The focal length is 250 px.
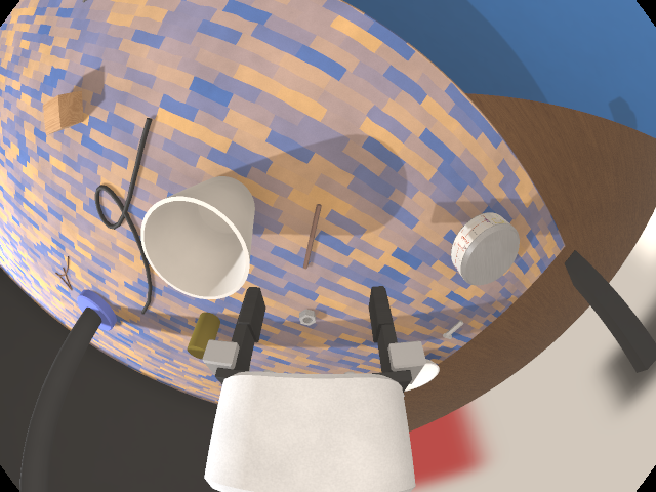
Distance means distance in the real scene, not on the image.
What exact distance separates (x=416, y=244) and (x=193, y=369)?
0.470 meters

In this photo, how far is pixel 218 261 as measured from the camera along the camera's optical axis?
20.5 cm

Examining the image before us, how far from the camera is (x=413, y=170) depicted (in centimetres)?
21.1

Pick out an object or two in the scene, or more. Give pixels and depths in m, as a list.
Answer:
- cylinder (203, 334): 0.272 m
- nut (308, 320): 0.308 m
- can (485, 248): 0.222 m
- hex key (452, 329): 0.347 m
- cup (202, 238): 0.215 m

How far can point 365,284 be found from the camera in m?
0.285

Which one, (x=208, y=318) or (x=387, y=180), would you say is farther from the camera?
(x=208, y=318)

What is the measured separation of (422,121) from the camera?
0.608 feet

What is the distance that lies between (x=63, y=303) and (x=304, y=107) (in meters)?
0.634

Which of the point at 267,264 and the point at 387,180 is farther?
the point at 267,264

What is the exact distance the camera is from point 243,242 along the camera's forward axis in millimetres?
151

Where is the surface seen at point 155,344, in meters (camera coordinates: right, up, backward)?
(-0.326, -0.187, -0.356)

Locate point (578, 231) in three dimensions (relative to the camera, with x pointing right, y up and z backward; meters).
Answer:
(2.223, 0.132, -1.358)

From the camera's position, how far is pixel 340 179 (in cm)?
21.4

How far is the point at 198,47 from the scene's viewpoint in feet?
0.451

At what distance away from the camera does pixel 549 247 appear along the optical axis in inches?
10.78

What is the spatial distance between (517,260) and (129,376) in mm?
844

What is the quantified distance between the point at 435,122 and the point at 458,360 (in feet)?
9.138
